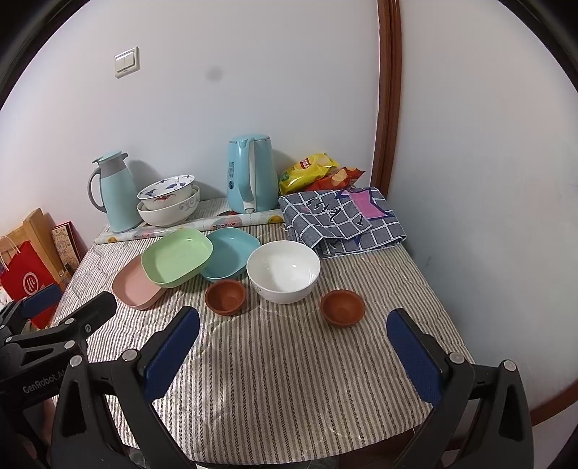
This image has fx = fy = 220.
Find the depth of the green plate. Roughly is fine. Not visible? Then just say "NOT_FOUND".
approximately 16 inches
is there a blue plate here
yes
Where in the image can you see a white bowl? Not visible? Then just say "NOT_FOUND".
[284, 276]
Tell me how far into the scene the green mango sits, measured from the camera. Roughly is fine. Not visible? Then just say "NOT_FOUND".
NOT_FOUND
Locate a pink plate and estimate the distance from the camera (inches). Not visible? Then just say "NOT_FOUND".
[132, 287], 15 inches
